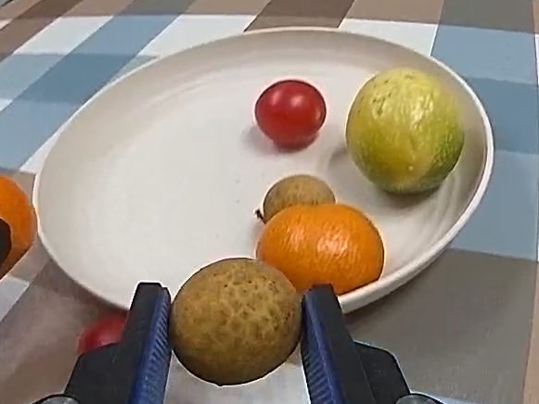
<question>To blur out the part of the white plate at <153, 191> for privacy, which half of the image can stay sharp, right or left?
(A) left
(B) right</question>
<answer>(B) right</answer>
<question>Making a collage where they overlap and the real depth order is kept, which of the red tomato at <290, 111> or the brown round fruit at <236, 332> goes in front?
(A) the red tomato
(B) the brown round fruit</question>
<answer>(B) the brown round fruit</answer>
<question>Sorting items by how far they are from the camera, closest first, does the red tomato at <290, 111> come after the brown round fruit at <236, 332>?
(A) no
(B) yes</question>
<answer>(B) yes</answer>
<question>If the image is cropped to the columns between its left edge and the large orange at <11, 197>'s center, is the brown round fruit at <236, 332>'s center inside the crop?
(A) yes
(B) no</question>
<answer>(B) no</answer>
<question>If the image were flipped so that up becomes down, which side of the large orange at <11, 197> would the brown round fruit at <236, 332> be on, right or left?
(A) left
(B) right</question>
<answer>(B) right</answer>
